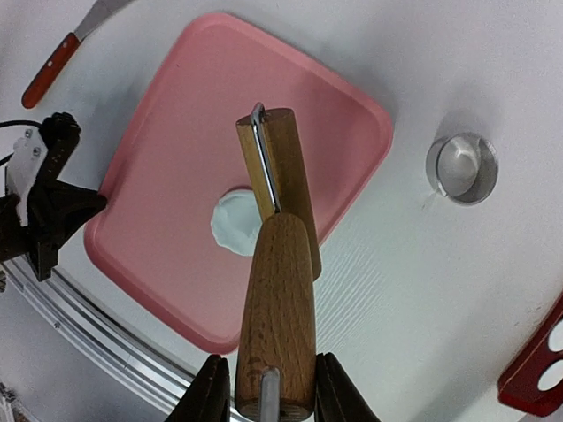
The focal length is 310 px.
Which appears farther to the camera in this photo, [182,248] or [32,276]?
[32,276]

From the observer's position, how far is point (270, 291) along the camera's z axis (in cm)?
10.3

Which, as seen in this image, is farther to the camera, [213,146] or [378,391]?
[378,391]

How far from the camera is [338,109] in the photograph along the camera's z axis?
0.832 feet

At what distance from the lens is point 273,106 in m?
0.261

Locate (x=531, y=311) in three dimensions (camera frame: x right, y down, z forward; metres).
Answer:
(0.290, 0.116, 0.258)

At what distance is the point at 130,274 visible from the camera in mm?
317

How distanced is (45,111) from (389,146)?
0.408 metres

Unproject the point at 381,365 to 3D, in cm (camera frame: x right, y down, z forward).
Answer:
(11.0, 17.0, 29.4)

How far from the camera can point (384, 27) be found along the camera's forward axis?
0.233 meters

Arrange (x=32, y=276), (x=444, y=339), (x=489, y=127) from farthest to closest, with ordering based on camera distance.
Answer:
(x=32, y=276)
(x=444, y=339)
(x=489, y=127)

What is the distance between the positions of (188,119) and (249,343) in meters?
0.240

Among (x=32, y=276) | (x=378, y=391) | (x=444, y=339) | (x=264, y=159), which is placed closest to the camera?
(x=264, y=159)

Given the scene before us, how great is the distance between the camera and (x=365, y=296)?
282 millimetres

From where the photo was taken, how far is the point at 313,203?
0.272 metres

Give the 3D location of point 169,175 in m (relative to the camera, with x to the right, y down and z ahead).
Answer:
(-0.111, -0.035, 0.287)

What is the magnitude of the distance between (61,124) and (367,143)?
0.250 m

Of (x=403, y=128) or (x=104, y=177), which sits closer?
(x=403, y=128)

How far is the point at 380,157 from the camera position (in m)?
0.252

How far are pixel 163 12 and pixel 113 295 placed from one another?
1.088 feet

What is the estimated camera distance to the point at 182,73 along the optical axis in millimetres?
266

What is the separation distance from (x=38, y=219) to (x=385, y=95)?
1.042 feet

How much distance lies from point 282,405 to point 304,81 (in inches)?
9.73
